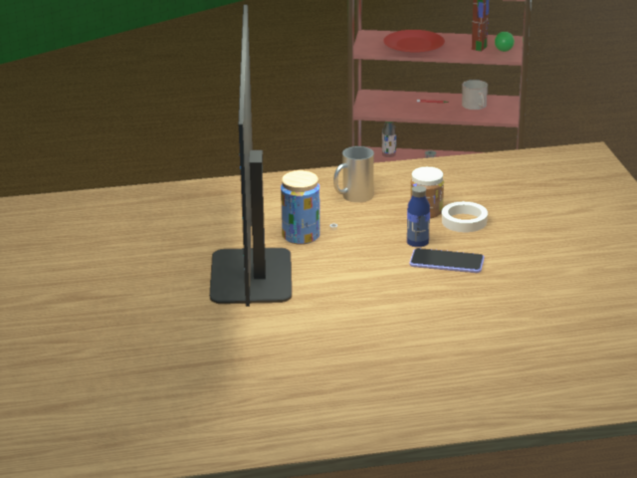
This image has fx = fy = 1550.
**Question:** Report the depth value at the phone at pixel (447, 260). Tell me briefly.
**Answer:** Somewhere near 3.29 m.

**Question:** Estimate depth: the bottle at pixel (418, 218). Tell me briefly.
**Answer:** Its depth is about 3.33 m.

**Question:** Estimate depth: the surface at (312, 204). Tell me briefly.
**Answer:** 3.34 m, roughly.

